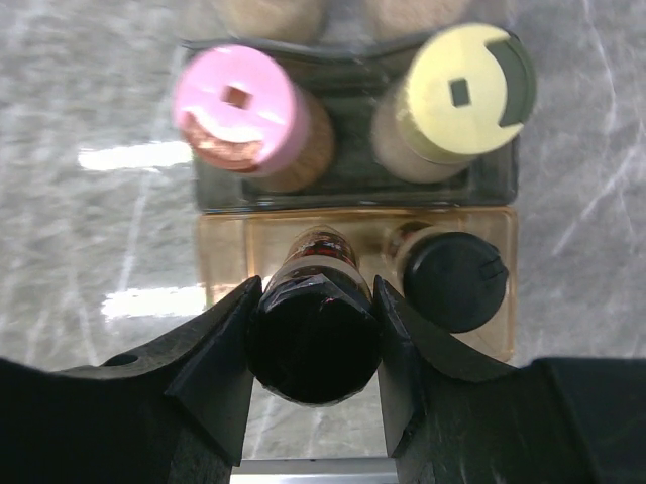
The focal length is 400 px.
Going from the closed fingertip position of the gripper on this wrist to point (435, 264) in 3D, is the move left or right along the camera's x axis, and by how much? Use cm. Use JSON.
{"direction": "right", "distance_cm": 4.5}

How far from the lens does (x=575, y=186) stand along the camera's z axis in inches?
9.86

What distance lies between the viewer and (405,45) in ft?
0.647

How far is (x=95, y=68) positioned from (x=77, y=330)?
0.603 feet

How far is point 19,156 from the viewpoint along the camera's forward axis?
27.3cm

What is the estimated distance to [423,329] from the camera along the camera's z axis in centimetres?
9.6

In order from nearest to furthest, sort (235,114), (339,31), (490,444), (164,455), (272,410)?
1. (490,444)
2. (164,455)
3. (235,114)
4. (339,31)
5. (272,410)

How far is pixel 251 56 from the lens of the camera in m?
0.147

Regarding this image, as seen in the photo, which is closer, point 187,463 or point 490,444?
point 490,444

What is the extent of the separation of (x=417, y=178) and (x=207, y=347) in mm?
168

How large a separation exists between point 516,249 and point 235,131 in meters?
0.180

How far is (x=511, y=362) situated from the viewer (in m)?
0.267

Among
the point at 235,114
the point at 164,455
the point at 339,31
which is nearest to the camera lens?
the point at 164,455

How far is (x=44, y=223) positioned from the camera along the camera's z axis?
277 mm

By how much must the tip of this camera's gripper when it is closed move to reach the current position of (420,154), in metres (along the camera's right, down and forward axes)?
(0.045, -0.056, 0.025)

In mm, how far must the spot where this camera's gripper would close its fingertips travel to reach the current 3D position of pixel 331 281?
32

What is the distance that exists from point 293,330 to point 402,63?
0.166 metres

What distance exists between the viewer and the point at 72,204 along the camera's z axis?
0.274 metres

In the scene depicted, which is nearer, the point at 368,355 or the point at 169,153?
the point at 368,355

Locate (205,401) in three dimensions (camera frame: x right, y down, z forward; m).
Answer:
(-0.027, 0.035, 0.085)

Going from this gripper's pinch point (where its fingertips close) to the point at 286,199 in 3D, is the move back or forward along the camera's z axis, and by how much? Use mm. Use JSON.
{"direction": "forward", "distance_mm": 110}

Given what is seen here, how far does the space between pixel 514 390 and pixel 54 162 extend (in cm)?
32.0

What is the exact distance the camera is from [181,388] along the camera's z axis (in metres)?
0.071

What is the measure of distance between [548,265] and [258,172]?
200 mm

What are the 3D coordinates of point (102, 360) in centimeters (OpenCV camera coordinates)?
(-16.7, 8.8, 28.7)

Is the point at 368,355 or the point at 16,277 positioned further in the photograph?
the point at 16,277

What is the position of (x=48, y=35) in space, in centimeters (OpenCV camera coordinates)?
(-18.8, -13.6, 26.1)
